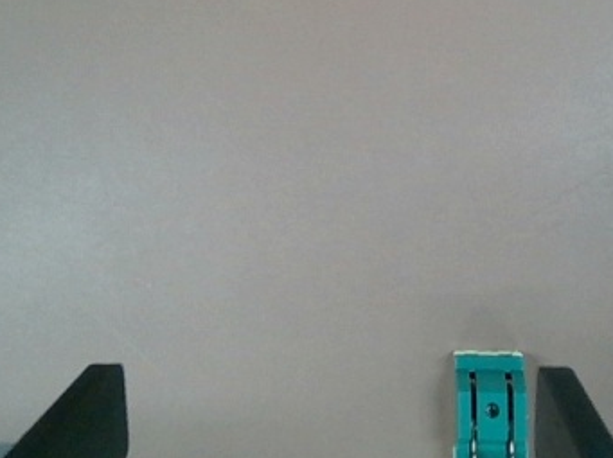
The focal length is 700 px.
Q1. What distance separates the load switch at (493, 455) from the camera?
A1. Approximately 16.4 in.

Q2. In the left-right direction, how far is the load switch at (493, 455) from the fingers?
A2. Right: 3.2 in.

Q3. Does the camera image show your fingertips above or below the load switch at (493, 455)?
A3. Above.

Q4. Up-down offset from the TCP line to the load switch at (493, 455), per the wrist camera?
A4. Down: 5.8 in.

